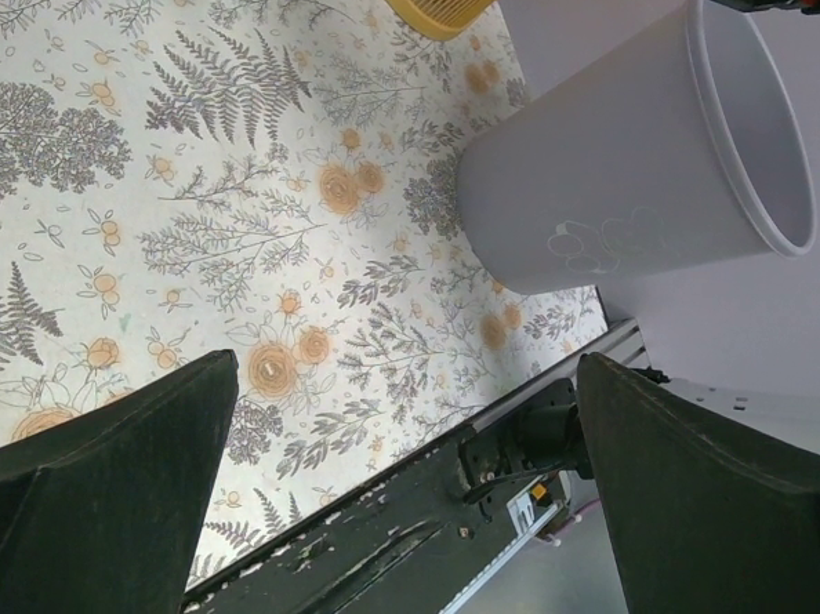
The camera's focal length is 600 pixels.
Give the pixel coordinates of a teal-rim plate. no teal-rim plate visible
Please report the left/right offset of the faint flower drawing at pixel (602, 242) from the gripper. right by 167 mm
